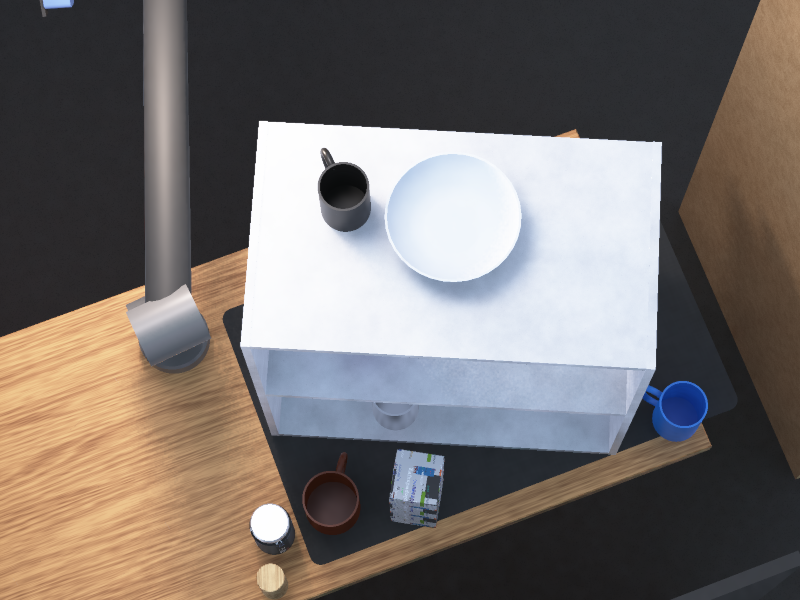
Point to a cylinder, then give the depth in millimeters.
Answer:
(272,581), 2962 millimeters

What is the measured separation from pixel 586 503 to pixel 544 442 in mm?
784

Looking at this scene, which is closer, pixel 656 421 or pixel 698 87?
pixel 656 421

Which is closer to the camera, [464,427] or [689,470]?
[464,427]

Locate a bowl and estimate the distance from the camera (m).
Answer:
(453, 216), 2.617 m

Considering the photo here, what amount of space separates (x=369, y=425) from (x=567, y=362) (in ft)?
1.974

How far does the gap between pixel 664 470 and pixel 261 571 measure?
3.738 ft

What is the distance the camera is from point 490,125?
4.050 metres

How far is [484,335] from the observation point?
2578mm

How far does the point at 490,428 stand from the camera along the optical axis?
3.096m

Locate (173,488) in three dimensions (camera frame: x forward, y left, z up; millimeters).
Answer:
(3089, 345, -287)

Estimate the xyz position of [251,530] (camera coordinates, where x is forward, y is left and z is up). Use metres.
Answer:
(2.957, 0.216, -0.336)

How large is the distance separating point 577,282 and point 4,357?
1.011 m

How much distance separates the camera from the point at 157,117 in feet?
9.332

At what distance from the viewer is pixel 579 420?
121.95 inches

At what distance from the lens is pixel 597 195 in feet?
8.618

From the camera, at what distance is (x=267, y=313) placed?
258.9 cm

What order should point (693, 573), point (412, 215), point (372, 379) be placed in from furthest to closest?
point (693, 573), point (372, 379), point (412, 215)

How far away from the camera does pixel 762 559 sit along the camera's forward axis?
381.0 centimetres
